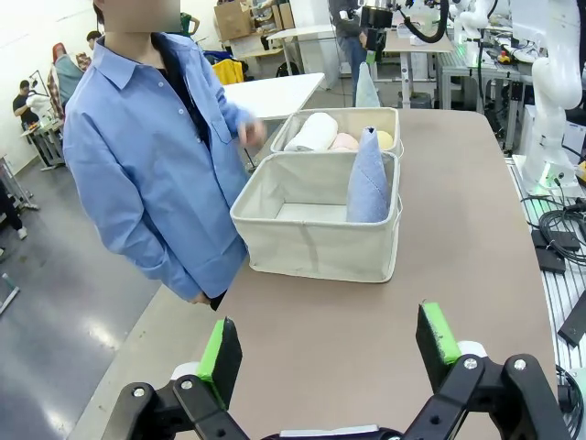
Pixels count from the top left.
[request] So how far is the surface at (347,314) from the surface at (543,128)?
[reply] It's about 82.6 centimetres.
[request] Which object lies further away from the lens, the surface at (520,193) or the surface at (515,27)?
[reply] The more distant is the surface at (515,27).
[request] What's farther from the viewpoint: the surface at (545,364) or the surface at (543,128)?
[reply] the surface at (543,128)
